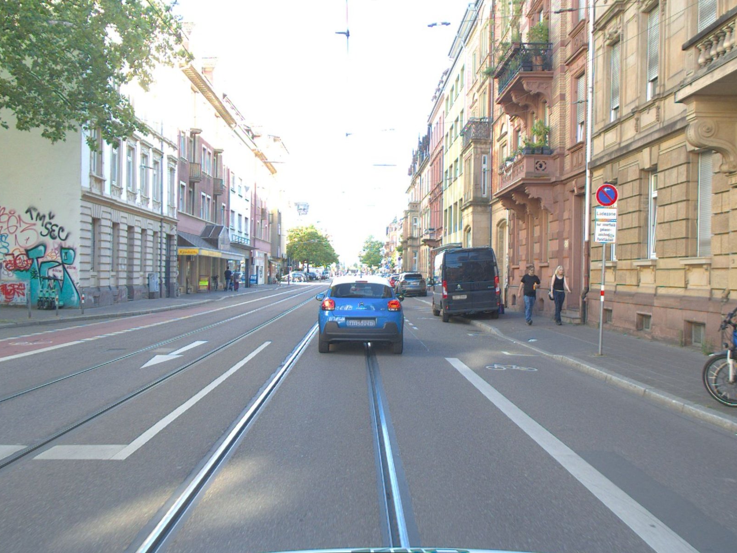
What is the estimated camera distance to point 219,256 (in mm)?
50598

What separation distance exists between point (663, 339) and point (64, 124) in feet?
70.4

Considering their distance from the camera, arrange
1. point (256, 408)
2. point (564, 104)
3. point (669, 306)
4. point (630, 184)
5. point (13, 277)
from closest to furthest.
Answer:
point (256, 408)
point (669, 306)
point (630, 184)
point (564, 104)
point (13, 277)

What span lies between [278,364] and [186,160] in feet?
120

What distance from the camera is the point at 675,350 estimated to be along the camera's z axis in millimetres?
14727

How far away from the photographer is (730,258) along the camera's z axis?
13.9 m

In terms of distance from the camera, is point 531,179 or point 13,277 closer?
point 531,179

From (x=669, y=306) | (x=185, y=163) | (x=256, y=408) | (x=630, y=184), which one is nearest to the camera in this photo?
(x=256, y=408)

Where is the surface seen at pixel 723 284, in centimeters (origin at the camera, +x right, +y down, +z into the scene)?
(677, 13, 1417)

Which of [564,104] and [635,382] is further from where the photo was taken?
[564,104]

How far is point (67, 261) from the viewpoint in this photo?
1148 inches

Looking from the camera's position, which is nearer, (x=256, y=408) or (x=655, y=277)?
(x=256, y=408)

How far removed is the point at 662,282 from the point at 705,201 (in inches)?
87.2

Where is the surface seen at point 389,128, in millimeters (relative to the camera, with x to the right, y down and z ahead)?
(658, -4331, 22901)

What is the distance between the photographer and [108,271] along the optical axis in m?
32.4

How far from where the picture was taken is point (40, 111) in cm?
2496

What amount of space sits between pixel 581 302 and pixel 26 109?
1860 centimetres

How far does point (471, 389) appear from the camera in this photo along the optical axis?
33.9ft

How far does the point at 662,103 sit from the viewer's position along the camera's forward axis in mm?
17074

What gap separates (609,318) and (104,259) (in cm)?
2119

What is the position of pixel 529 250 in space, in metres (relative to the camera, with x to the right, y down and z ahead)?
(6.51, -1.02, 30.03)

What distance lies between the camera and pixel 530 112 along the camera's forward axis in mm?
29740

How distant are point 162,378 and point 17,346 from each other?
22.5 ft
